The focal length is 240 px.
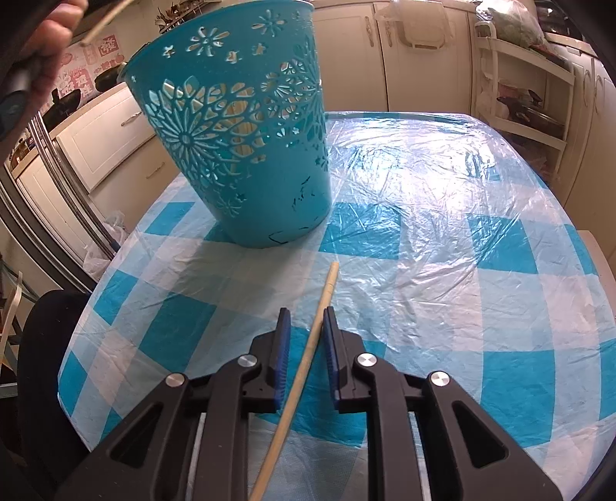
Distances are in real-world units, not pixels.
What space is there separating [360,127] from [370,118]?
1.48 inches

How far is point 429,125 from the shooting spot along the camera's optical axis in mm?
265

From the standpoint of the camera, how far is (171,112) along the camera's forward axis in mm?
89

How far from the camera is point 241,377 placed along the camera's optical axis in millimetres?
70

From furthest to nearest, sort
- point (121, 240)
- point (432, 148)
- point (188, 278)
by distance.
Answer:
point (121, 240) → point (432, 148) → point (188, 278)

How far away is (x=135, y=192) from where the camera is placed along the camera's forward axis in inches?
36.29

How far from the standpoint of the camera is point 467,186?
0.576 ft

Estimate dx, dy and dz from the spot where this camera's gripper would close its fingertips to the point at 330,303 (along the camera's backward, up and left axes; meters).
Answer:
(-0.008, 0.010, -0.012)

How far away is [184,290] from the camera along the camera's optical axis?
16.8 cm

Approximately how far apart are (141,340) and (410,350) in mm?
187

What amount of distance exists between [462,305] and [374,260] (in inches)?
2.51

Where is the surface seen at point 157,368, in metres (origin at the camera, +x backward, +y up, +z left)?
(-0.125, -0.076, 0.103)

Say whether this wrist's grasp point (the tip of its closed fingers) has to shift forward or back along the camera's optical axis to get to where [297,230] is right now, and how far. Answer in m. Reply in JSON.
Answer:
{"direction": "forward", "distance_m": 0.043}

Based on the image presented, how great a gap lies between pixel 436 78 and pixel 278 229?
0.977 metres

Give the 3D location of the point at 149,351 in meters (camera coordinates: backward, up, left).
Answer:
(-0.135, -0.068, 0.116)

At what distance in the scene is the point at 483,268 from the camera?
0.124 meters

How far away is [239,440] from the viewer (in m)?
0.047

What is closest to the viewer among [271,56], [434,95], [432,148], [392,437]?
[392,437]

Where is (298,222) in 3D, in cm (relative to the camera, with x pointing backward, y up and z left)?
(-16.8, 2.5, 0.6)

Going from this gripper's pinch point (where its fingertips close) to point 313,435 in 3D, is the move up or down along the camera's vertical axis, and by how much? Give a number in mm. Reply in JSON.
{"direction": "down", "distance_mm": 48}

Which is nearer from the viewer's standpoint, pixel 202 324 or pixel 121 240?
pixel 202 324

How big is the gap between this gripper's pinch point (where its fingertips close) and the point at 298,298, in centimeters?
2.0

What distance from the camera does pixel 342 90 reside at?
826 millimetres

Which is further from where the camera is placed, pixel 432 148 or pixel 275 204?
pixel 432 148

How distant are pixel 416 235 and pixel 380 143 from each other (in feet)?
0.501

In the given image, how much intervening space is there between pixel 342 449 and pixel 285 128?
163 millimetres

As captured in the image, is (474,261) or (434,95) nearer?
(474,261)
